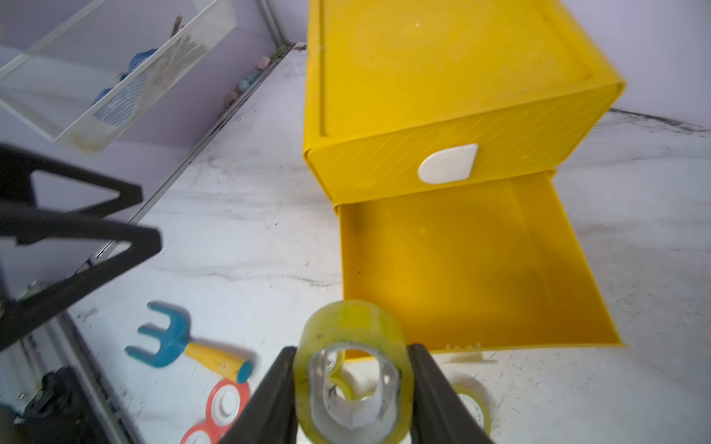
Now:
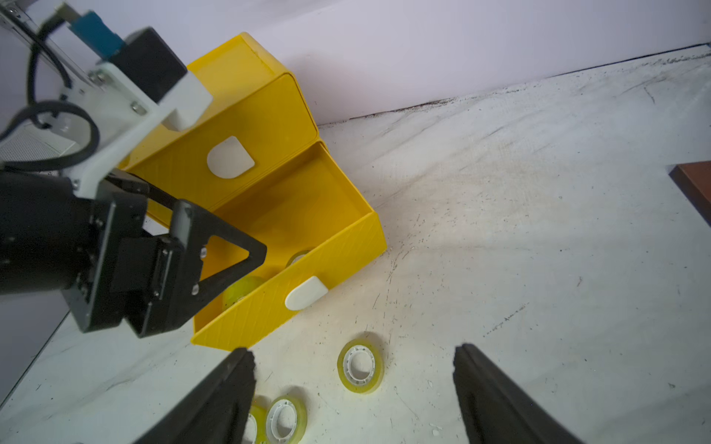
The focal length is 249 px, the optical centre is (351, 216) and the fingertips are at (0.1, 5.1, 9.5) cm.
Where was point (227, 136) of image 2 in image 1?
[469, 142]
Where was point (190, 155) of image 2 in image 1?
[408, 146]
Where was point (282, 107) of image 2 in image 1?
[561, 122]
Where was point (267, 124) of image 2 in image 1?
[524, 138]
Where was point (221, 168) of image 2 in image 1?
[431, 171]
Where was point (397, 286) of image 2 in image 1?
[527, 351]
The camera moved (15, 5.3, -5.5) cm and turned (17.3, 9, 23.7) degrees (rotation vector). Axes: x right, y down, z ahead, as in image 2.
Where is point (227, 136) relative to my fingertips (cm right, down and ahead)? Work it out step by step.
Match in image 1: (469, 142)
Lens distortion: small
With the camera's turn undone = (469, 142) rotated by (-17.3, -9, -23.7) degrees = (399, 190)
Disparity in x = 399 - 227 = 172 px
Pixels from centre = 399 - 351 = 48 px
Depth = (focal length · move right - pixels from centre · move ahead) / disparity = (249 · 15 - 48 · (-5.5)) / 172 = (3735 - (-264)) / 172 = 3999 / 172 = 23.2 cm
Right of the camera ≈ -11.5 cm
Down from the camera ≈ -7.0 cm
From the fingertips = (right, down, depth) - fingertips = (-11.5, -7.0, 23.2) - (0.1, 5.1, 9.5) = (-11.6, -12.1, 13.7) cm
Is that point where the fingertips would close? no
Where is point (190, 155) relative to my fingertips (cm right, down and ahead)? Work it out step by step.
Match in image 1: (408, 146)
Lens distortion: small
With the camera's turn undone = (408, 146) rotated by (-17.3, -9, -23.7) degrees = (351, 214)
Disparity in x = 351 - 190 = 161 px
Pixels from centre = 351 - 351 = 0 px
Depth = (focal length · move right - pixels from centre · move ahead) / disparity = (249 · 15 - 0 · (-5.5)) / 161 = (3735 - 0) / 161 = 3735 / 161 = 23.2 cm
Right of the camera ≈ -15.0 cm
Down from the camera ≈ -5.3 cm
From the fingertips = (right, down, depth) - fingertips = (-15.0, -5.3, 23.2) - (0.1, 5.1, 9.5) = (-15.1, -10.4, 13.7) cm
Is that point where the fingertips would close? no
